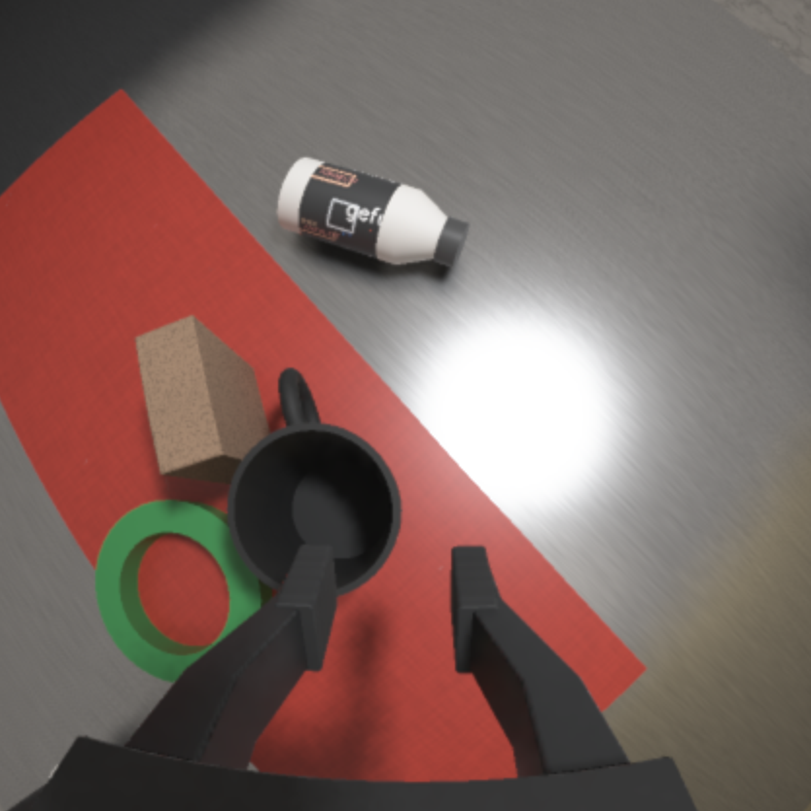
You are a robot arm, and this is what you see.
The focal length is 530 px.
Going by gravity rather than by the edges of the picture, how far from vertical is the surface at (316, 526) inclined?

90°.

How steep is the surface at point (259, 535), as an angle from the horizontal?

88°.

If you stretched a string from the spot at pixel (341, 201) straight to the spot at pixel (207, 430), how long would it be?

16.2 cm.

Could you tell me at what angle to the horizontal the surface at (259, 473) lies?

88°.

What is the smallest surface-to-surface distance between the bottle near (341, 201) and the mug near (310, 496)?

9.1 cm.

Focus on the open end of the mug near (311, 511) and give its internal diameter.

7.2 cm.

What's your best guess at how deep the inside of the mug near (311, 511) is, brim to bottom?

8.7 cm.

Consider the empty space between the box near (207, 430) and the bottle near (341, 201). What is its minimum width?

9.0 cm.

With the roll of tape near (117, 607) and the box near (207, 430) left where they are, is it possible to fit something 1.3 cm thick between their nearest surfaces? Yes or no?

Yes.

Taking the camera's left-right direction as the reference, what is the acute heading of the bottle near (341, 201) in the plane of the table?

21°.

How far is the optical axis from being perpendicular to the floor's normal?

79°.

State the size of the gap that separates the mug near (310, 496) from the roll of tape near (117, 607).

2.1 cm.

